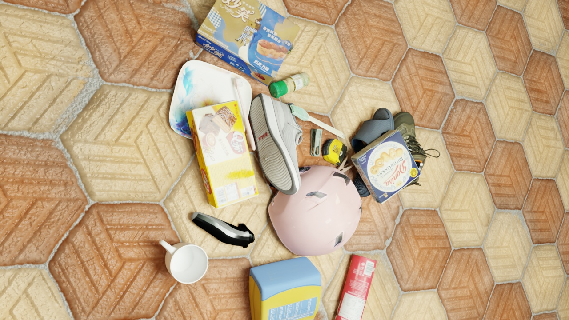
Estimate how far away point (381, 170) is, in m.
1.061
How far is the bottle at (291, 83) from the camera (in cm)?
106.4
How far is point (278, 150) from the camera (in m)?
0.960
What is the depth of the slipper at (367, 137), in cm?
113.5
